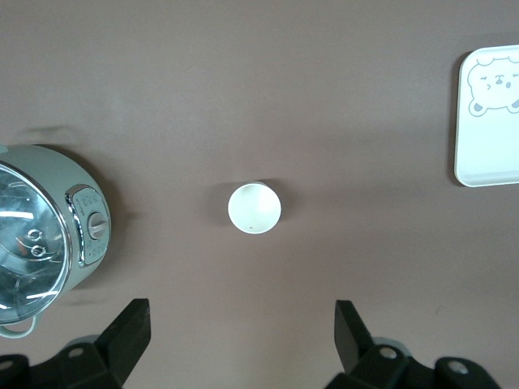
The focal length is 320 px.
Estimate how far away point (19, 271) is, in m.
0.498
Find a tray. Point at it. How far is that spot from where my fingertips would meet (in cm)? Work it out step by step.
Where the fingertips would meet: pixel (242, 316), depth ≈ 16.4 cm
Tray: pixel (486, 166), depth ≈ 53.1 cm
Ahead = object depth - fingertip depth = 53.1 - 16.4 = 36.7 cm
Right of the fingertips ≈ 39.4 cm
Down from the fingertips ≈ -11.6 cm
Distance = sqrt(ahead^2 + right^2 + down^2) = sqrt(36.7^2 + 39.4^2 + (-11.6)^2) = 55.1 cm
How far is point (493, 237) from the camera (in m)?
0.564
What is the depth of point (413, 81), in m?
0.503
